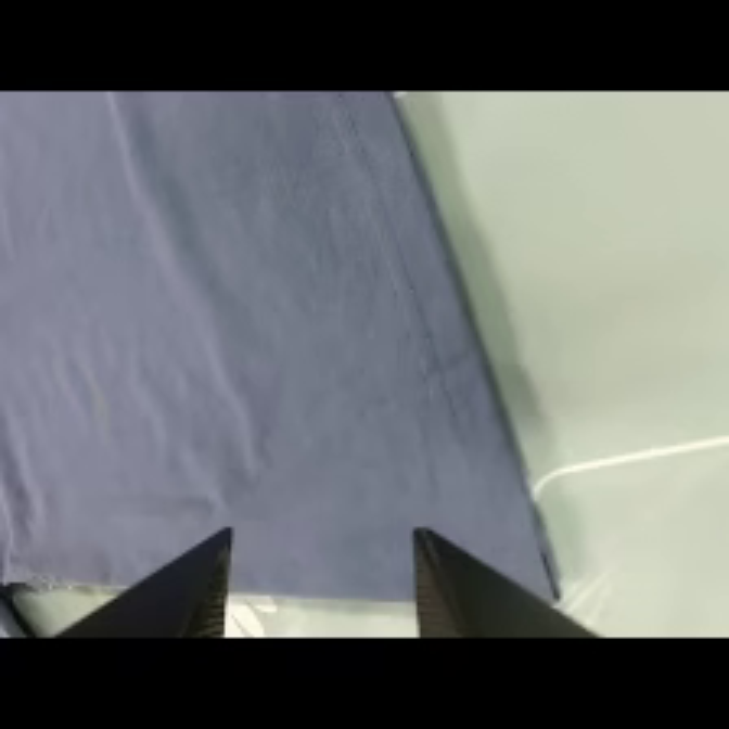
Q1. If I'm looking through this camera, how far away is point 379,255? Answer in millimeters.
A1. 230 millimeters

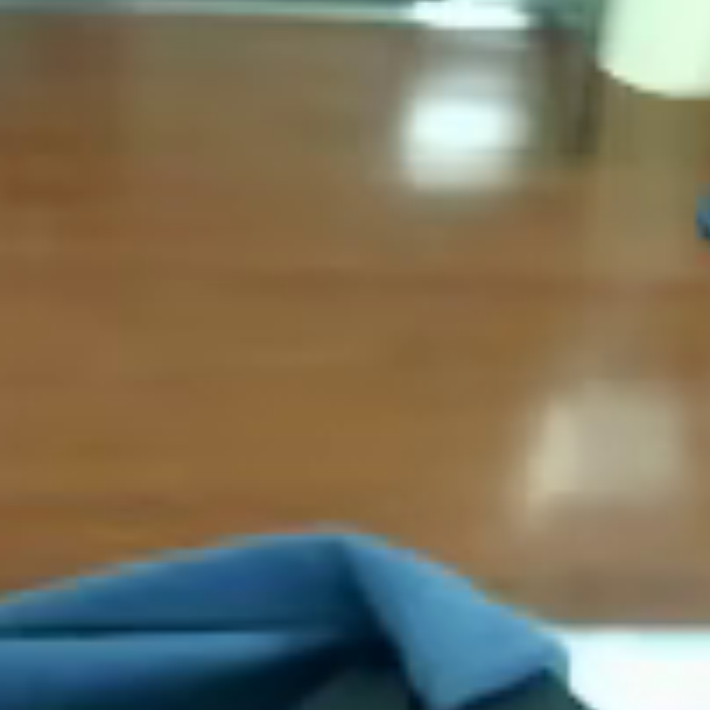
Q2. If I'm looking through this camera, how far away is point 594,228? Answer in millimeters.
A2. 1262 millimeters

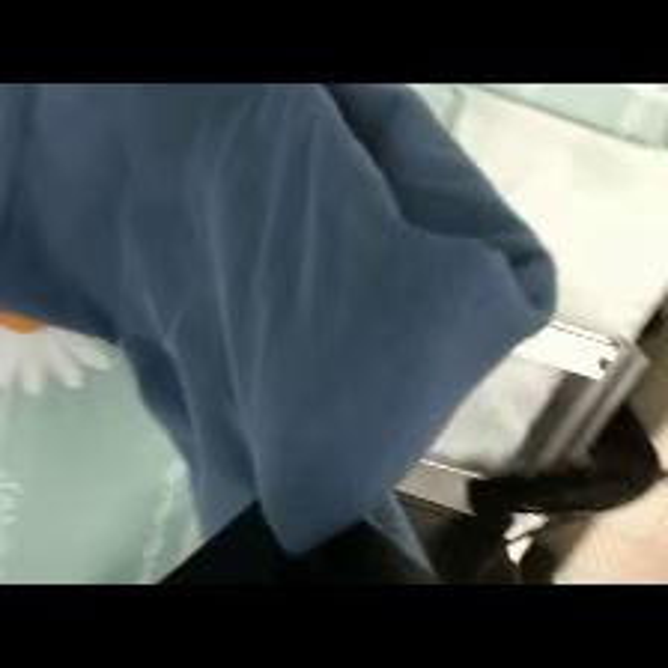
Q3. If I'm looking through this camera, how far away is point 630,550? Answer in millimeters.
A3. 486 millimeters

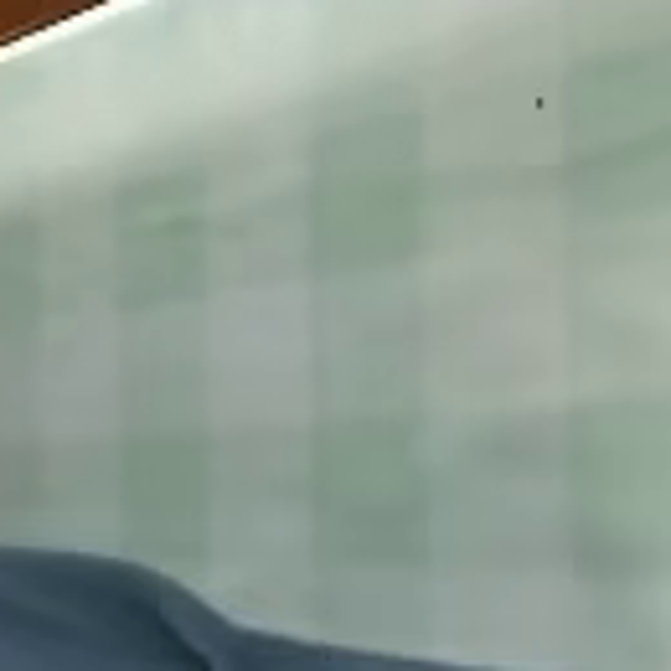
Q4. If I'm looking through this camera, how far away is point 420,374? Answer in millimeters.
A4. 308 millimeters

